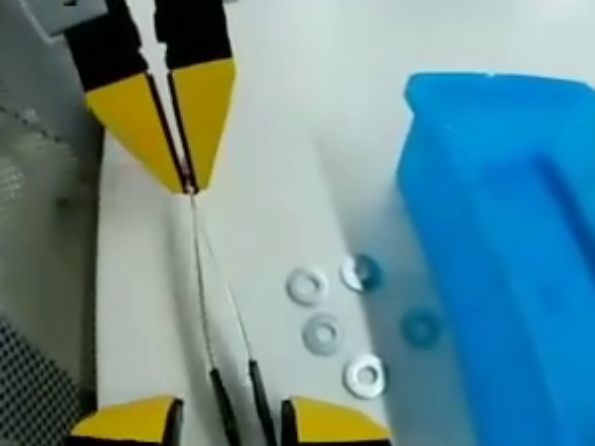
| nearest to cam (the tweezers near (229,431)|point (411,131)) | The tweezers near (229,431). |
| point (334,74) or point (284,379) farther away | Point (334,74). |
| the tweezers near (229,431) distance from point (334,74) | 19.8 cm. |
